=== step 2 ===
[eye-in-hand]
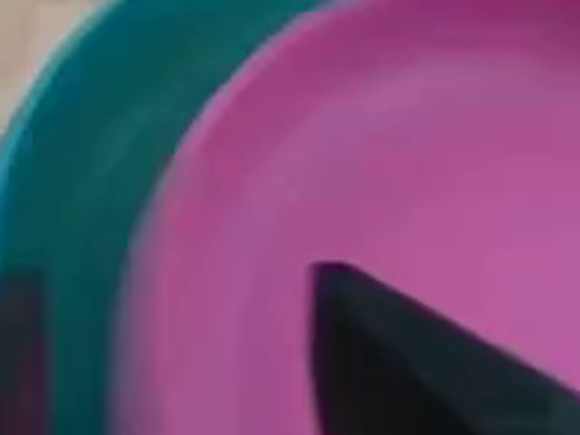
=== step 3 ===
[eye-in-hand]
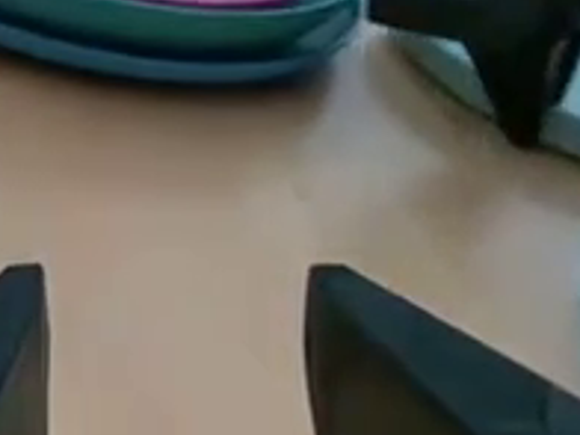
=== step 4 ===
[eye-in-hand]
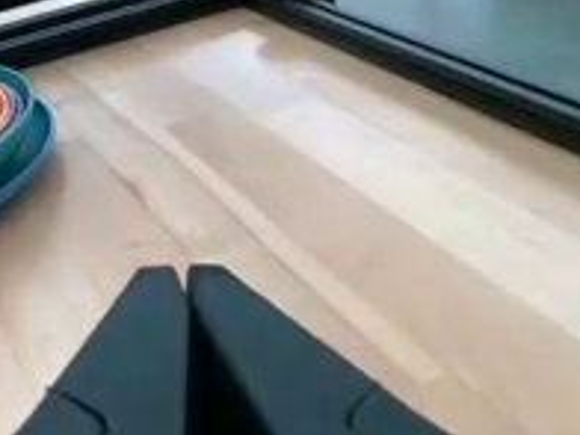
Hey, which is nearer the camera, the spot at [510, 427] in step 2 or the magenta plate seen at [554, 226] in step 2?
The spot at [510, 427] in step 2.
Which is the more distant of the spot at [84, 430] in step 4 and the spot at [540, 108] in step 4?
Farther: the spot at [540, 108] in step 4
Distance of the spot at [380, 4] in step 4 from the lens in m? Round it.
Roughly 3.37 meters.
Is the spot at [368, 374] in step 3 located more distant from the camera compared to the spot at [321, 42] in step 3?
No
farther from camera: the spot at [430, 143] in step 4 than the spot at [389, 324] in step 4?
Yes
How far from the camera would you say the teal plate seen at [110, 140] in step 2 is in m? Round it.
0.18 meters, roughly.
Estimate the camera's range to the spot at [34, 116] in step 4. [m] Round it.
0.55 meters.
